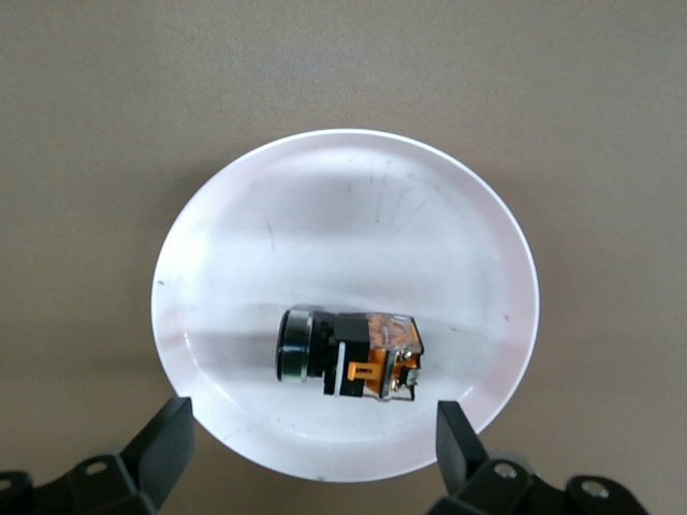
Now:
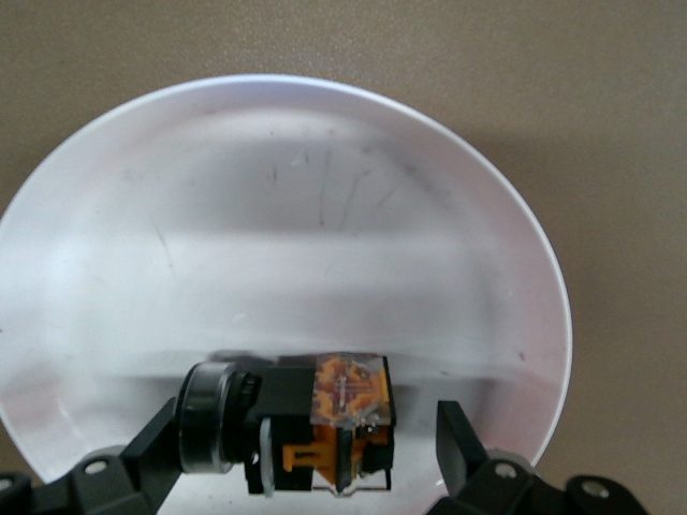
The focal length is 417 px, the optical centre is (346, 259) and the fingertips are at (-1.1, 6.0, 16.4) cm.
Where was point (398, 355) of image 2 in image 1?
[421, 317]
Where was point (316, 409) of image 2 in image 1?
[372, 340]
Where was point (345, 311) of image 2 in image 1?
[387, 282]
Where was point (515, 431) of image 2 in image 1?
[499, 371]
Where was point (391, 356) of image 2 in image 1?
[416, 317]
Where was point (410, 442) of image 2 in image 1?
[426, 379]
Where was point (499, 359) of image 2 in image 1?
[491, 320]
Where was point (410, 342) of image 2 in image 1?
[430, 306]
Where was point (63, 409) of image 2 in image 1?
[188, 341]
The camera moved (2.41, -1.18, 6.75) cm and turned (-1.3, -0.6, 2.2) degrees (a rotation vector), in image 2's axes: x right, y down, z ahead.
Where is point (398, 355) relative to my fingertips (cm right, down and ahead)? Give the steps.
Same point in image 1: (421, 317)
Lens distortion: small
With the camera's turn undone = (421, 317) rotated by (1.3, 0.6, -2.2) degrees = (427, 304)
Parallax in y = 304 − 355 = -51 px
Pixels from centre = 304 − 259 = 45 px
Depth = (focal length × move down − pixels from centre × move ahead) / parallax = (417 × (-1.18) − 45 × 6.75) / (-51) = (-492.06 − 303.75) / (-51) = -795.81 / (-51) = 15.6 cm
Right of the camera = (x − centre x) × depth / focal length = (398 − 346) × 15.6 / 417 = 1.9 cm
Down from the camera = (y − centre y) × depth / focal length = (355 − 259) × 15.6 / 417 = 3.6 cm
Offset = (right, down, depth) − fingertips = (1.9, 3.6, 15.6) − (-1.1, 6.0, 16.4) = (3.0, -2.4, -0.8) cm
Between the fingers? no
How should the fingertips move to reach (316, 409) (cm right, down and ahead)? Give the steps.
Same point in image 1: (372, 340)
Lens distortion: small
With the camera's turn undone = (372, 340) rotated by (1.3, 0.6, -2.2) degrees = (379, 329)
Parallax in y = 329 − 409 = -80 px
Pixels from centre = 329 − 259 = 70 px
Depth = (focal length × move down − pixels from centre × move ahead) / parallax = (417 × (-1.18) − 70 × 6.75) / (-80) = (-492.06 − 472.5) / (-80) = -964.56 / (-80) = 12.1 cm
Right of the camera = (x − centre x) × depth / focal length = (316 − 346) × 12.1 / 417 = -0.9 cm
Down from the camera = (y − centre y) × depth / focal length = (409 − 259) × 12.1 / 417 = 4.4 cm
Offset = (right, down, depth) − fingertips = (-0.9, 4.4, 12.1) − (-1.1, 6.0, 16.4) = (0.2, -1.6, -4.3) cm
Between the fingers? no
